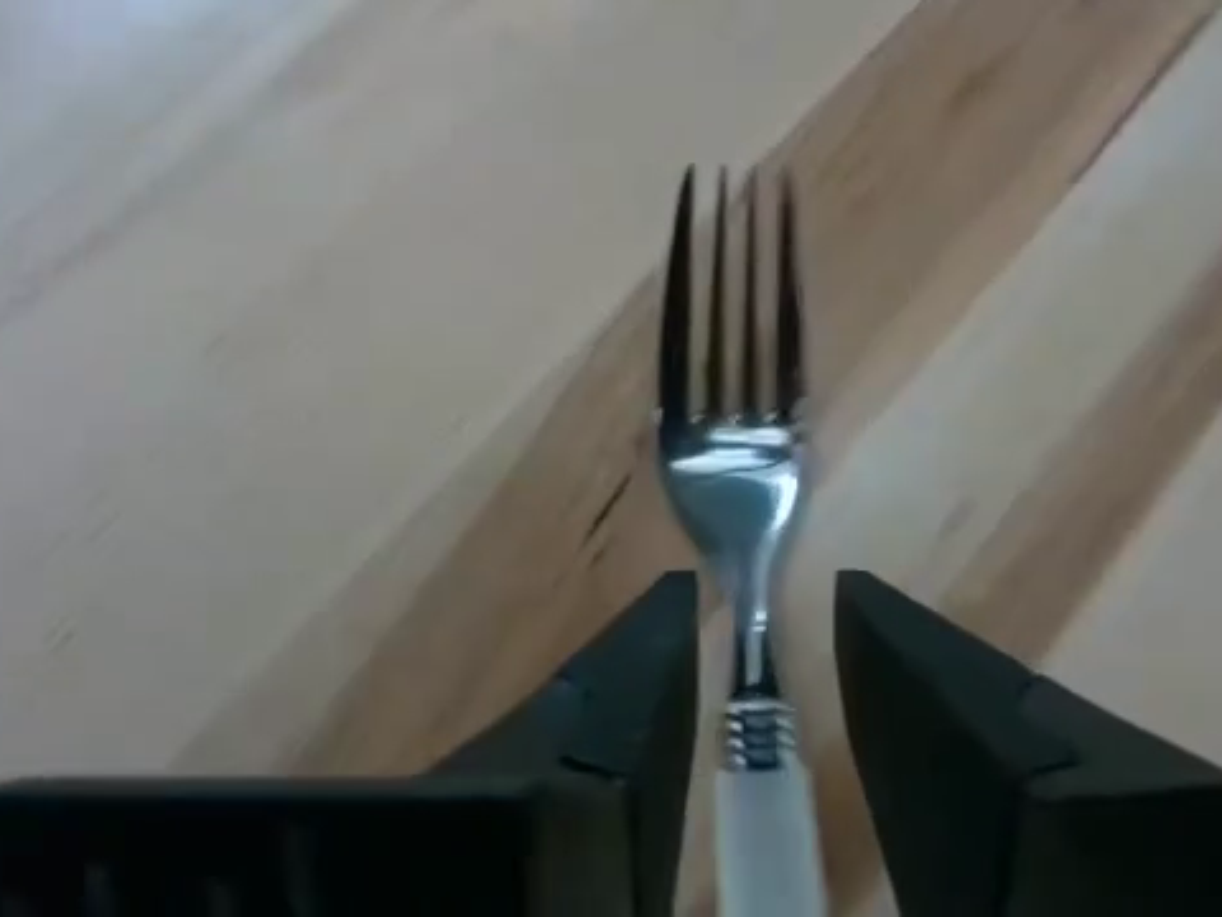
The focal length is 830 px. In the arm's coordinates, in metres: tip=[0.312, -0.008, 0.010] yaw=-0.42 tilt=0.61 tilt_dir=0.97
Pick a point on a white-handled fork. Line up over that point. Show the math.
White-handled fork: pixel (734, 459)
Spot straight below the gripper: (756, 617)
Error right in the image ≈ -0.003 m
Error up in the image ≈ 0.024 m
Image right, in the arm's axes = (cos(yaw), sin(yaw)) = (cos(-0.42), sin(-0.42)) = (0.913, -0.408)
Image up, in the arm's axes = (-sin(yaw), cos(yaw)) = (0.408, 0.913)
Move = error right * image right + error up * image up = -0.003 * (0.913, -0.408) + 0.024 * (0.408, 0.913) = (0.007, 0.023) m
Target = tip + move = (0.312, -0.008) + (0.007, 0.023) = (0.319, 0.015) m
Distance to move = sqrt(0.007^2 + 0.023^2) = 0.024 m
Lined up before moving (within 0.02 m)? 0.024 >= 0.02, so no
